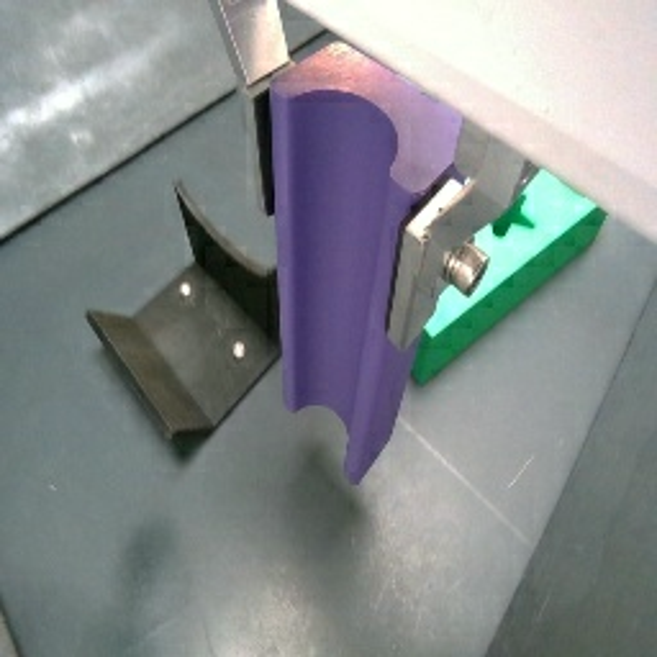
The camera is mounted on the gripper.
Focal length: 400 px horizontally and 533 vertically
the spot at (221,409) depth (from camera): 12 inches
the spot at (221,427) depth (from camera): 12 inches
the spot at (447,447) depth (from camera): 12 inches
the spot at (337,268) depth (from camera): 7 inches
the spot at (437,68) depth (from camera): 3 inches
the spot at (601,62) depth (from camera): 2 inches
